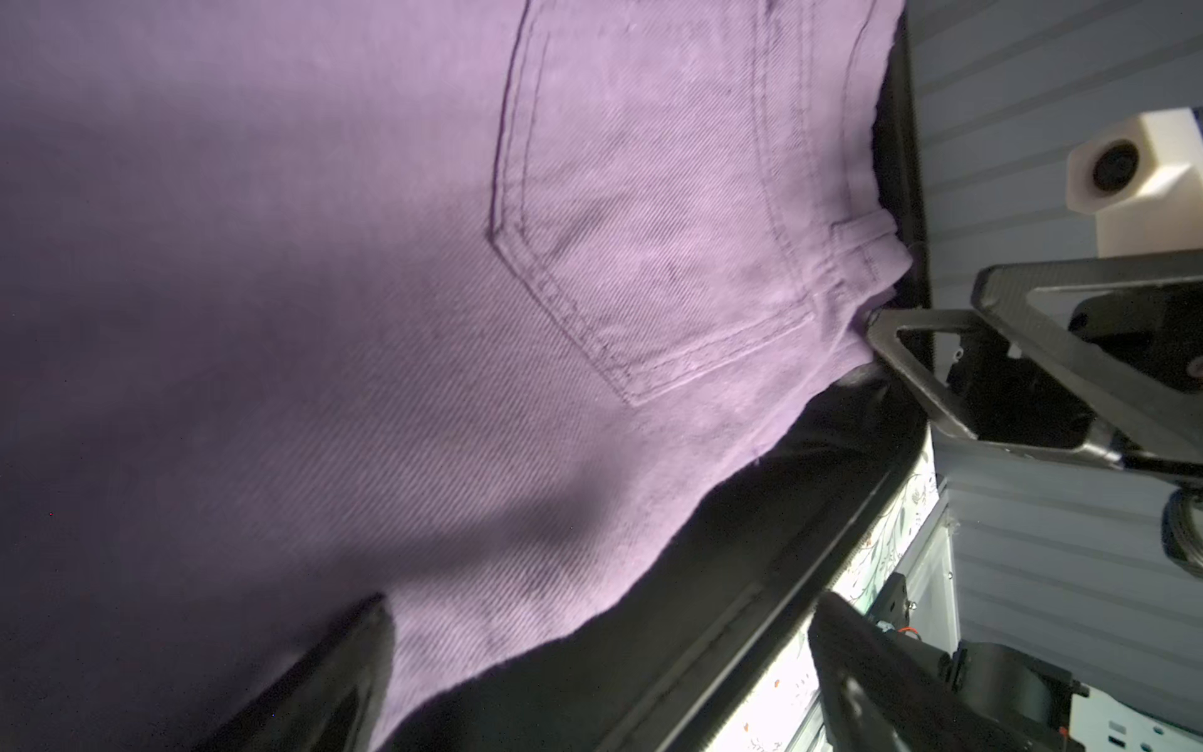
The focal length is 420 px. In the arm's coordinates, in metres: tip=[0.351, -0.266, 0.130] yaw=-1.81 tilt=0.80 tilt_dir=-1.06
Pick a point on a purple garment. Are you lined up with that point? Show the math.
Purple garment: pixel (436, 275)
Where the gripper would land, going straight down: (556, 591)
Offset right in the image ≈ -0.028 m
Offset up in the image ≈ 0.074 m
Image right, in the arm's axes = (cos(yaw), sin(yaw)) = (cos(-1.81), sin(-1.81)) = (-0.237, -0.972)
Image up, in the arm's axes = (-sin(yaw), cos(yaw)) = (0.972, -0.237)
Move = offset right * image right + offset up * image up = -0.028 * (-0.237, -0.972) + 0.074 * (0.972, -0.237) = (0.079, 0.010) m
Goal = tip + move = (0.351, -0.266) + (0.079, 0.010) = (0.430, -0.256) m
Distance to move = sqrt(0.079^2 + 0.010^2) = 0.080 m
Lined up (within 0.02 m)? 0.080 >= 0.02, so no
